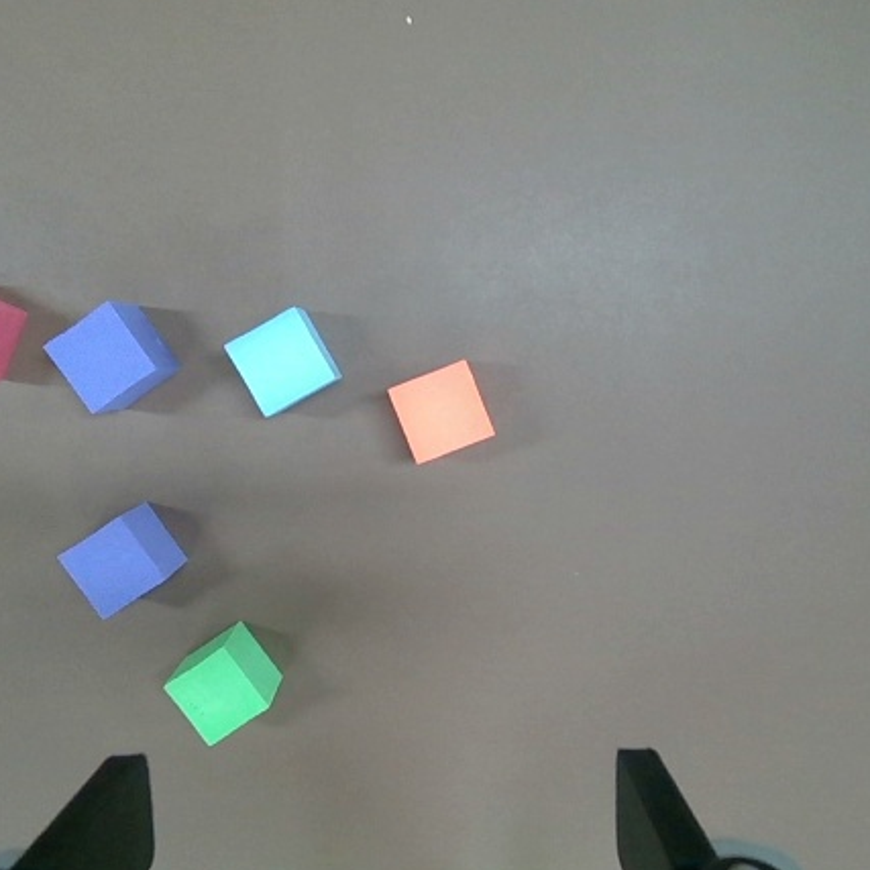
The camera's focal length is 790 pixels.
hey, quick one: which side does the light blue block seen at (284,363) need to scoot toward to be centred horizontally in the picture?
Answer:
Right
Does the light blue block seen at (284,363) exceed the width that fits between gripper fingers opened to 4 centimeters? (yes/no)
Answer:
Yes
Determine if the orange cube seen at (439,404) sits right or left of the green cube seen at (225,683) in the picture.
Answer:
Right
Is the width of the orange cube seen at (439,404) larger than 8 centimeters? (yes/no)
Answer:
No
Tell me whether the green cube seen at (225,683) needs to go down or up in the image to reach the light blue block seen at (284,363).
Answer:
Up
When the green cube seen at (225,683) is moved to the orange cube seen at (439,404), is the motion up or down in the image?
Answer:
Up
